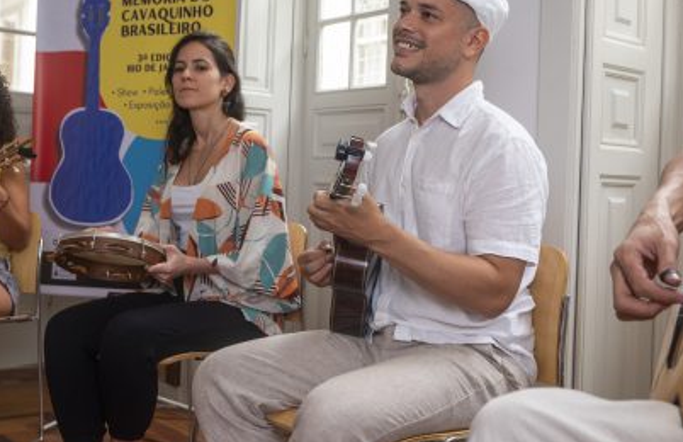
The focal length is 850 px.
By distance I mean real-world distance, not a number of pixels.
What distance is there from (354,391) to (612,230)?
1.16 m

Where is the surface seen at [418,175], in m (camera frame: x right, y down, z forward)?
(0.18, -0.10, 1.90)

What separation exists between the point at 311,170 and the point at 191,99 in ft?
3.73

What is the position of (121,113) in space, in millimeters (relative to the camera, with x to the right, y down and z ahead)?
(-878, -438, 3530)

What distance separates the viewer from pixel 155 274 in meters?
2.38

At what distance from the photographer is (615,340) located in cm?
245

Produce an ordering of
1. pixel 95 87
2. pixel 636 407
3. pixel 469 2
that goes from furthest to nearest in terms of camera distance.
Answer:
pixel 95 87, pixel 469 2, pixel 636 407

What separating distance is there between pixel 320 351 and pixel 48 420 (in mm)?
2115

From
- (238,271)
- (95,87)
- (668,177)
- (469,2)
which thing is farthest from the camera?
(95,87)

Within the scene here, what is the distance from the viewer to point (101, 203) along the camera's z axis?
3516mm

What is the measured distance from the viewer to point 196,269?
2.39m

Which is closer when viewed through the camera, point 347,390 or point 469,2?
point 347,390

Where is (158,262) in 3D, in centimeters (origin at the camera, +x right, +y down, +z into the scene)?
(-50, 11, 241)

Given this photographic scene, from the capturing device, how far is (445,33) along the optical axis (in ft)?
6.44

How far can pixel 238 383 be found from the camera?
186cm

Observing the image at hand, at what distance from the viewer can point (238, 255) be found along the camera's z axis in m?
2.37

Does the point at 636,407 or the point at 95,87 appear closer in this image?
the point at 636,407

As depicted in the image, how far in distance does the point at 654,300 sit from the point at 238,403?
3.34 feet

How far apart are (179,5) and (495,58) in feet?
4.96

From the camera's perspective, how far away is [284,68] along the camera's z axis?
3.87 meters

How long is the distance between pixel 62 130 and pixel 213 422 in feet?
6.98

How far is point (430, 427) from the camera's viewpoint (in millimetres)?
1637

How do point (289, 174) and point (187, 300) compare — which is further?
point (289, 174)
